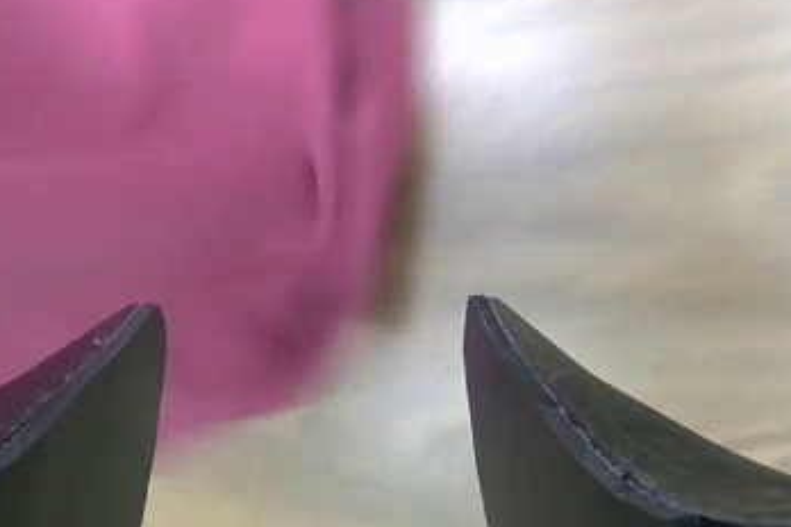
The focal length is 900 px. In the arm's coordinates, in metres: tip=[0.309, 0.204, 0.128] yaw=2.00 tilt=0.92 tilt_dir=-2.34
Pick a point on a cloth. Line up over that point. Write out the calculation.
Cloth: at (53, 67)
Going straight down, the gripper lands at: (491, 264)
Error right in the image ≈ -0.140 m
Error up in the image ≈ 0.060 m
Image right, in the arm's axes = (cos(yaw), sin(yaw)) = (cos(2.00), sin(2.00)) = (-0.416, 0.909)
Image up, in the arm's axes = (-sin(yaw), cos(yaw)) = (-0.909, -0.416)
Move = error right × image right + error up × image up = -0.140 × (-0.416, 0.909) + 0.060 × (-0.909, -0.416) = (0.004, -0.152) m
Goal = tip + move = (0.309, 0.204) + (0.004, -0.152) = (0.313, 0.052) m
Length of the move = √(0.004² + (-0.152)²) = 0.152 m
Already lined up (within 0.02 m)? 0.152 ≥ 0.02, so no
